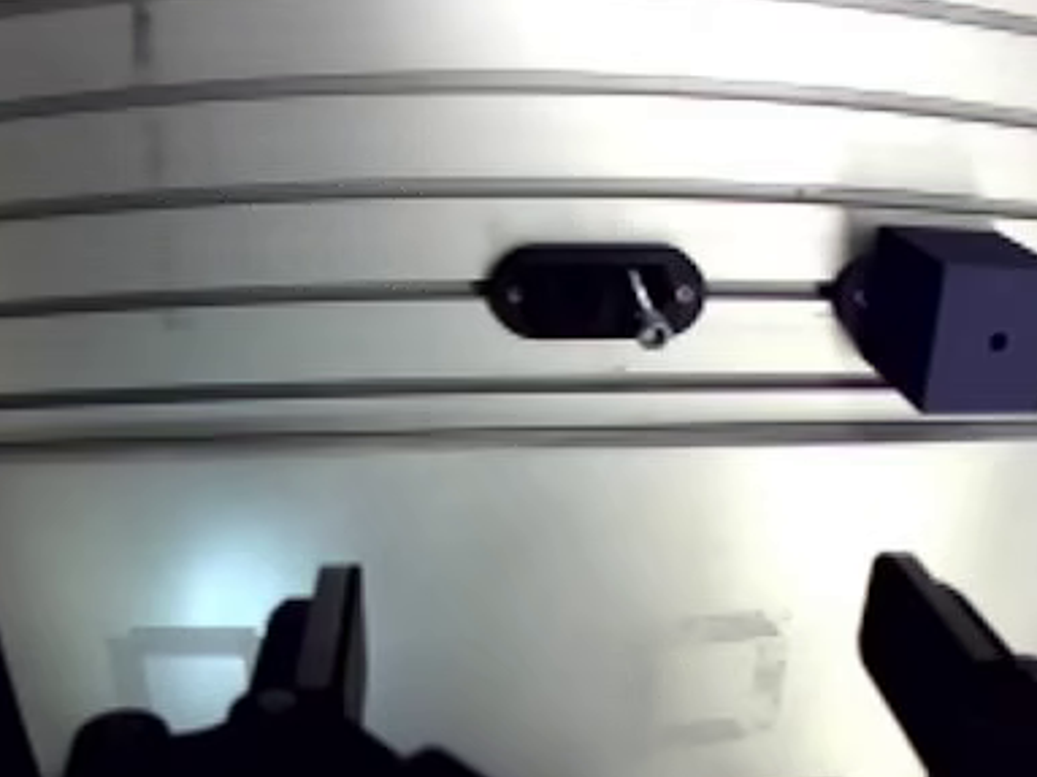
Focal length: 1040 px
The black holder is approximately 4 centimeters in width.
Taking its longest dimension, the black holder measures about 11 centimeters.
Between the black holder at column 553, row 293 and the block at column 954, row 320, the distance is 19 centimeters.
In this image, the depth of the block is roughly 43 centimeters.
